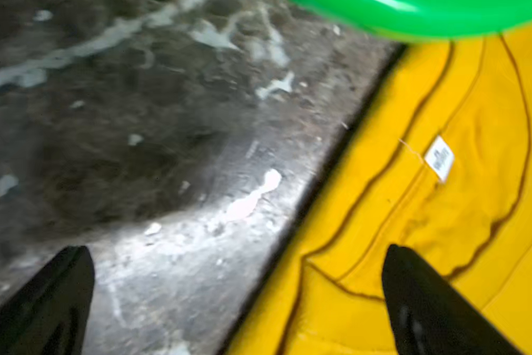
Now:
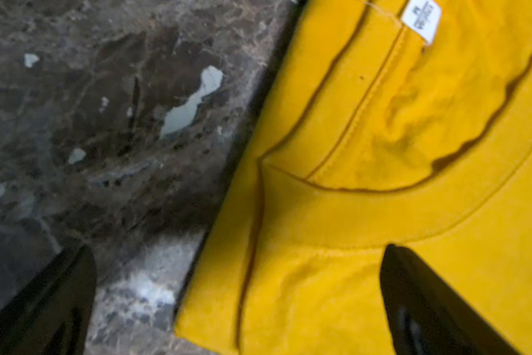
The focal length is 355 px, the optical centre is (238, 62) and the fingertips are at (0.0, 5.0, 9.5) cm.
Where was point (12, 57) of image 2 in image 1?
[121, 135]
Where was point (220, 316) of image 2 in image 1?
out of view
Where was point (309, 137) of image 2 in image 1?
[344, 245]
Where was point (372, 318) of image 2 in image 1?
out of view
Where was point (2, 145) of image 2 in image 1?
[94, 210]
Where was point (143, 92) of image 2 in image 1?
[217, 182]
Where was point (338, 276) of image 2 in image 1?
out of view
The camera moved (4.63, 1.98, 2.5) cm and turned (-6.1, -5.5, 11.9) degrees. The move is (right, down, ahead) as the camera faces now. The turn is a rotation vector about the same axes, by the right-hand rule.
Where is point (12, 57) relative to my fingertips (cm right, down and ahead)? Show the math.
Match in image 1: (121, 135)
Lens distortion: small
With the camera's turn undone = (121, 135) rotated by (6.1, 5.5, -11.9) degrees = (172, 113)
Shift in x = 172 - 12 = 160 px
Pixels from centre = 172 - 238 = -66 px
Depth = (focal length * move right - pixels from centre * move ahead) / shift = (355 * 4.63 - (-66) * 2.5) / 160 = (1643.65 - (-165)) / 160 = 1808.65 / 160 = 11.3 cm
Right of the camera = (x - centre x) * depth / focal length = (12 - 238) * 11.3 / 355 = -7.2 cm
Down from the camera = (y - centre y) * depth / focal length = (57 - 62) * 11.3 / 355 = -0.2 cm
Offset = (right, down, depth) - fingertips = (-7.2, -0.2, 11.3) - (0.0, 5.0, 9.5) = (-7.2, -5.2, 1.8) cm
If I closed now, would that point be between the fingertips? no
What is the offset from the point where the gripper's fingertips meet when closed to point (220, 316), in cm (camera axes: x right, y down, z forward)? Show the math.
Match in image 1: out of view, so can't triangulate
Depth ≈ 12.8 cm
Right of the camera ≈ -0.6 cm
Down from the camera ≈ 8.6 cm
Offset = (right, down, depth) - fingertips = (-0.6, 8.6, 12.8) - (0.0, 5.0, 9.5) = (-0.6, 3.6, 3.3) cm
If I closed now, would that point be between the fingertips? no
